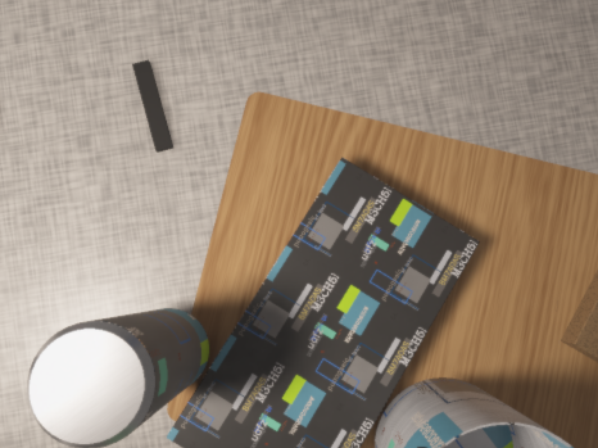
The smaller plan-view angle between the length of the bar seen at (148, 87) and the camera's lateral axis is 74°.
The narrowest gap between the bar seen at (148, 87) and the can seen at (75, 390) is 13 cm.
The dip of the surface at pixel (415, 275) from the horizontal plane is 0°.
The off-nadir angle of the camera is 8°.
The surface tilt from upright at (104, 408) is 90°.
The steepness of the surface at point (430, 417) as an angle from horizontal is 90°.
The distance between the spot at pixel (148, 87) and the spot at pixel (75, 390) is 25 cm.
